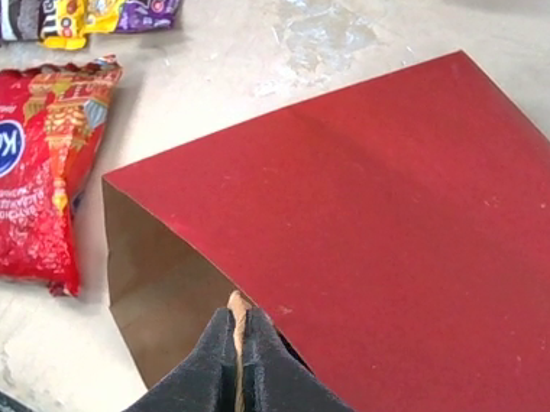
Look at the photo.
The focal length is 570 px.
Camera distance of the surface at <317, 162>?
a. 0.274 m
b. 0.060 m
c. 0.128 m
a
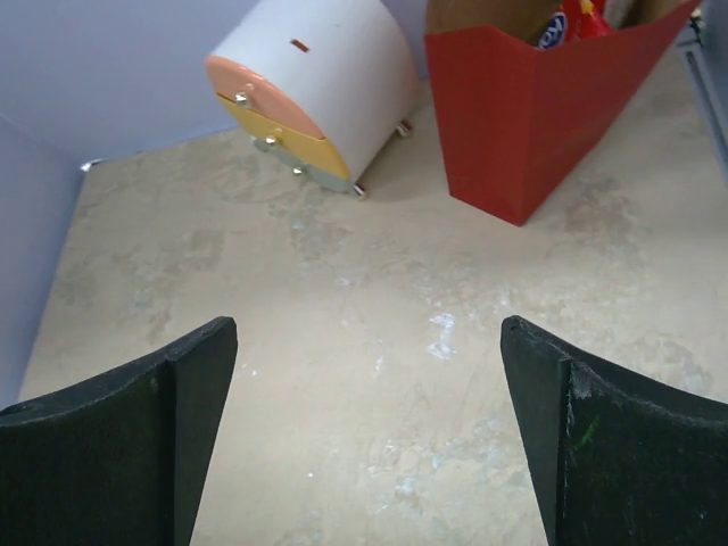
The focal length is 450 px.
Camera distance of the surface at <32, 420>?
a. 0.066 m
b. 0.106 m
a
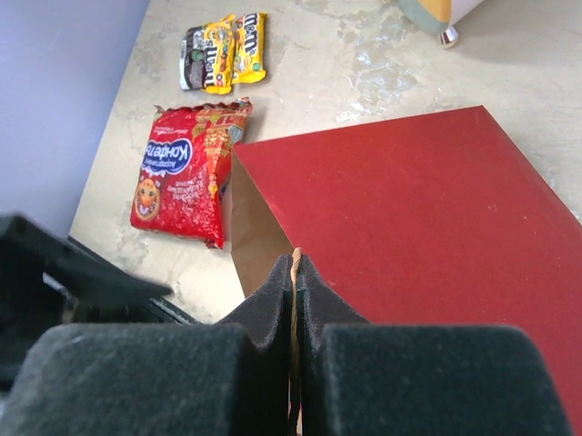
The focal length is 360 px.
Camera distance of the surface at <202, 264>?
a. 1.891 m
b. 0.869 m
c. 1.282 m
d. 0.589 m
d
